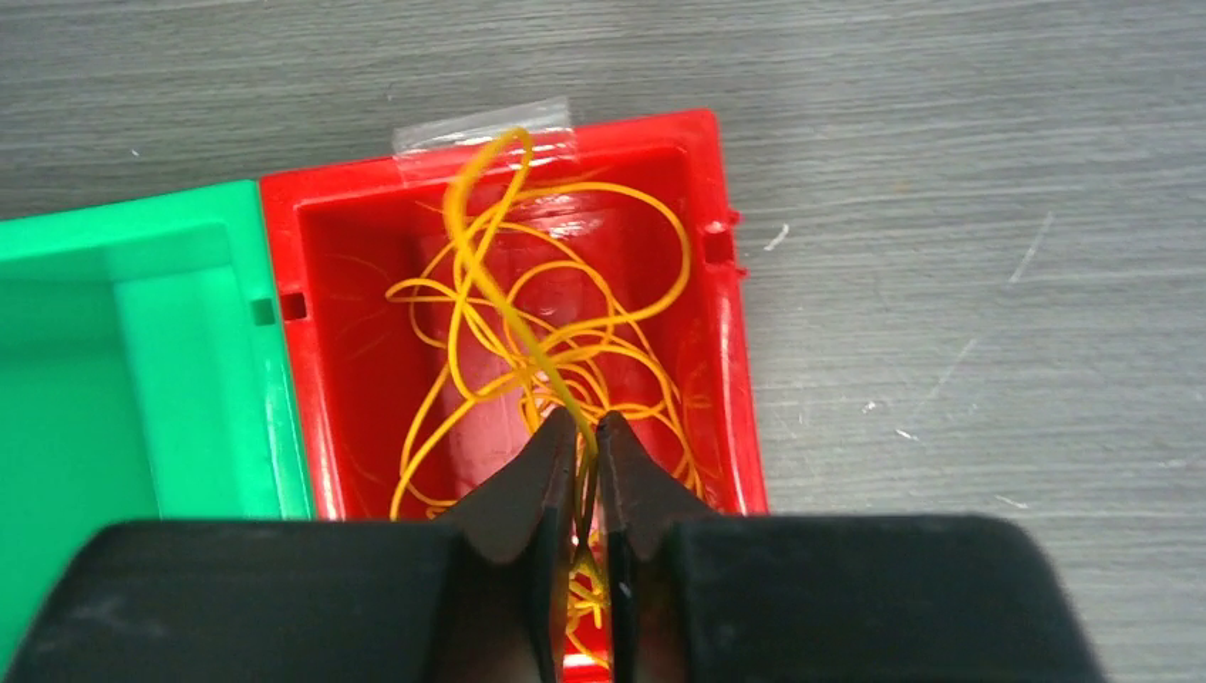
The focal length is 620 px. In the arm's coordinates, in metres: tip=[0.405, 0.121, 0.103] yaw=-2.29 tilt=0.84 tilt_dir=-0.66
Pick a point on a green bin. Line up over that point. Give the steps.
Green bin: pixel (148, 413)
Spot straight below the gripper: (601, 389)
Error right in the picture ≈ -0.181 m
Error up in the picture ≈ -0.011 m
Picture right, in the arm's axes = (cos(yaw), sin(yaw)) = (cos(-2.29), sin(-2.29)) = (-0.659, -0.752)
Picture up, in the arm's axes = (-sin(yaw), cos(yaw)) = (0.752, -0.659)
Move = error right × picture right + error up × picture up = -0.181 × (-0.659, -0.752) + (-0.011) × (0.752, -0.659) = (0.111, 0.143) m
Goal = tip + move = (0.405, 0.121) + (0.111, 0.143) = (0.516, 0.264) m
Distance to move = √(0.111² + 0.143²) = 0.181 m
Lined up to begin with (within 0.02 m)? 0.181 ≥ 0.02, so no
